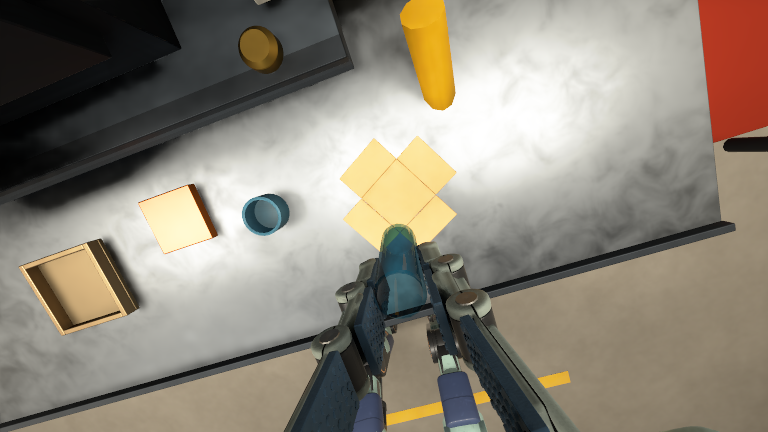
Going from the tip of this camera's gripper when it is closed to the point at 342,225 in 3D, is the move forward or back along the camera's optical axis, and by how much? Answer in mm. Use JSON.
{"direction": "forward", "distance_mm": 343}

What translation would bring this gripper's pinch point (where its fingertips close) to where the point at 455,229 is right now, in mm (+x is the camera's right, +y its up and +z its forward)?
(113, 15, 335)

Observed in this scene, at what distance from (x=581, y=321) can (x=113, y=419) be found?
2.584 meters

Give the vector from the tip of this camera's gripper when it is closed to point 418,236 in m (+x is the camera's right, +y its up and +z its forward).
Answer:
(0.049, 0.002, 0.336)

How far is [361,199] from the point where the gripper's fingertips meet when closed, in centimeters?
33.7

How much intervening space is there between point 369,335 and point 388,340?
44.15 inches

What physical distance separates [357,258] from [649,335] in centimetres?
165.3

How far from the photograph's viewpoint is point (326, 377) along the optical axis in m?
0.091

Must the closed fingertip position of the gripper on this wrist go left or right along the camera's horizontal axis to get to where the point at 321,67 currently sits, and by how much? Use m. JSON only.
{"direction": "left", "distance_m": 0.092}

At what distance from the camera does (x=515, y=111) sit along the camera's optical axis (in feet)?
1.495

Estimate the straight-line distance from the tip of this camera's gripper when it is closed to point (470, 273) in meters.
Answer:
0.386

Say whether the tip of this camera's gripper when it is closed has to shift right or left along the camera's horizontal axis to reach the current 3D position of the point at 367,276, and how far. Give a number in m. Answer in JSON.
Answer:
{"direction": "left", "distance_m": 0.020}

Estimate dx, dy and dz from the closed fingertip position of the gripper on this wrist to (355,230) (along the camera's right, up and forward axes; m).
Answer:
(-0.062, 0.013, 0.344)

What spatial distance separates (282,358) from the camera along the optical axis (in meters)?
1.498

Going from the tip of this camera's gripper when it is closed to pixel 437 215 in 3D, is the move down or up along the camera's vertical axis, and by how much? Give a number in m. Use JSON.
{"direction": "up", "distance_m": 0.039}

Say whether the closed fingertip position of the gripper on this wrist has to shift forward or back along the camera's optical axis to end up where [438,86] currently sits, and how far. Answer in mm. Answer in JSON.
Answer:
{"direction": "forward", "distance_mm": 245}

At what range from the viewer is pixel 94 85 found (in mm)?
386

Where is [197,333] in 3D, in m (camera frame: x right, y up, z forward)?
(-0.370, -0.233, 0.569)

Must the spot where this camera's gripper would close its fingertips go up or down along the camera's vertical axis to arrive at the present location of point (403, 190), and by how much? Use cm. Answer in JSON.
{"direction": "up", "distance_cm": 8.2}

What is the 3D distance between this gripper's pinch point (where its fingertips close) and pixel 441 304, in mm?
57
